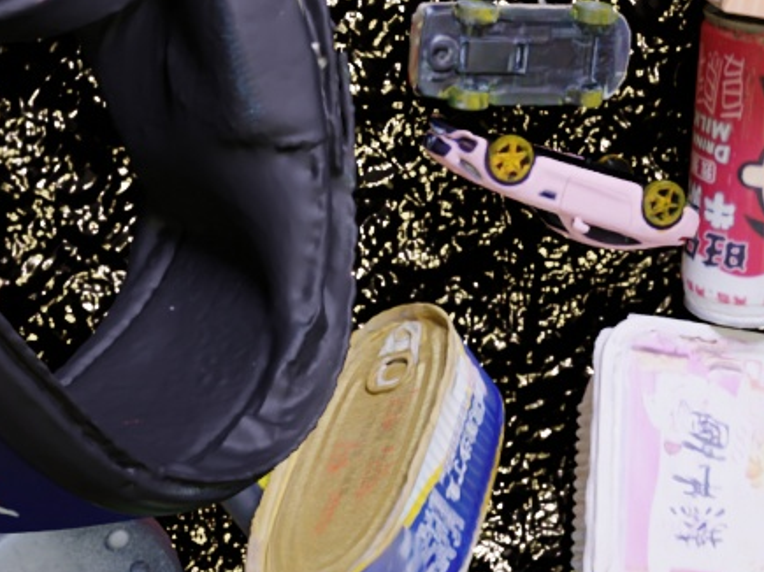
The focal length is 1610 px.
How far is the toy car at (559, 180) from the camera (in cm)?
65.2
